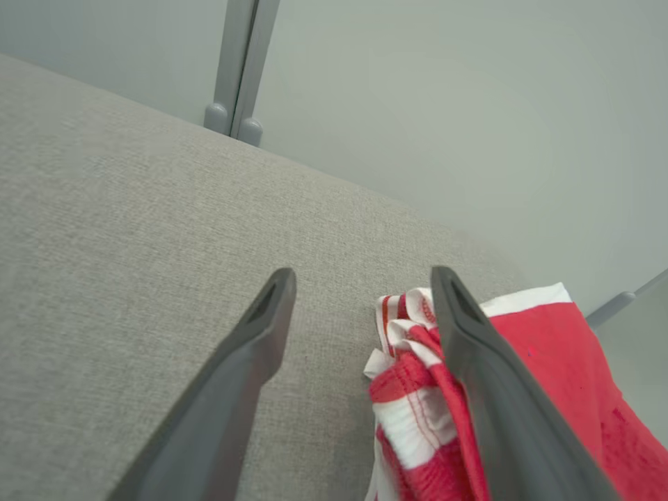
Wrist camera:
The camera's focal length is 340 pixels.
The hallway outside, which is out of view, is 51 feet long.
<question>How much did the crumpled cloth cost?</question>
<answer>I can't tell from the photo what the cloth cost.</answer>
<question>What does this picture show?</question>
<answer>Two dark gripper fingers reach over a grey fabric-like surface, with a crumpled red and white cloth at the right and pale grey panels behind.</answer>
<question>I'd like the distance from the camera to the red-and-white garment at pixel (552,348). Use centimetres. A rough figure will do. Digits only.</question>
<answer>16</answer>
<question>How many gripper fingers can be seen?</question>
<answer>Two gripper fingers.</answer>
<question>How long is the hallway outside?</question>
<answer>The hallway outside is 51 feet long.</answer>
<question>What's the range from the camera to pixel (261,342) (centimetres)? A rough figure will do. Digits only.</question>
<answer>8</answer>
